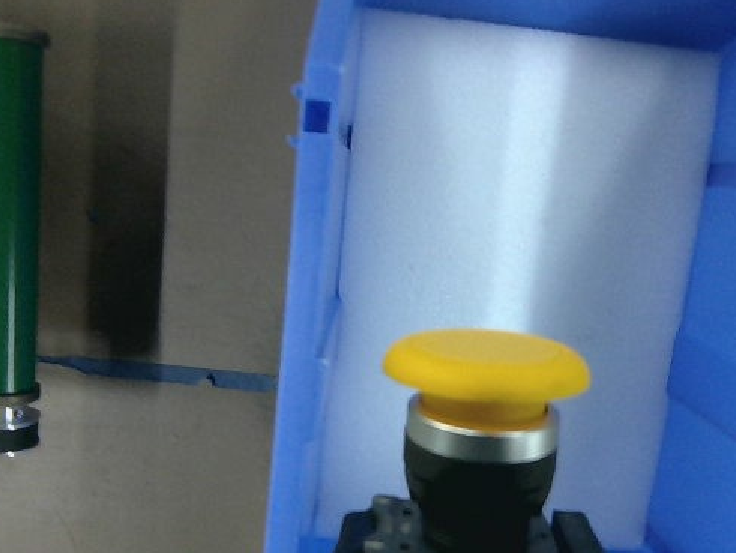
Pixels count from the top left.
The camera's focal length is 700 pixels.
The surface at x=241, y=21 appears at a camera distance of 36 cm.
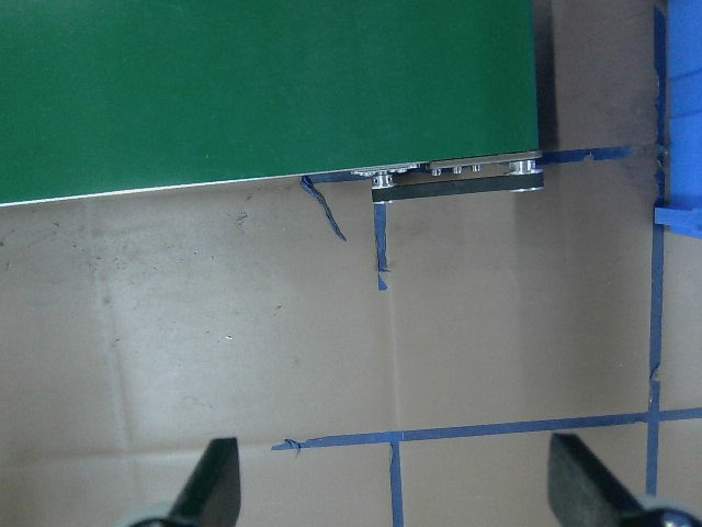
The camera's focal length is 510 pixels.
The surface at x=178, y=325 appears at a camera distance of 45 cm.
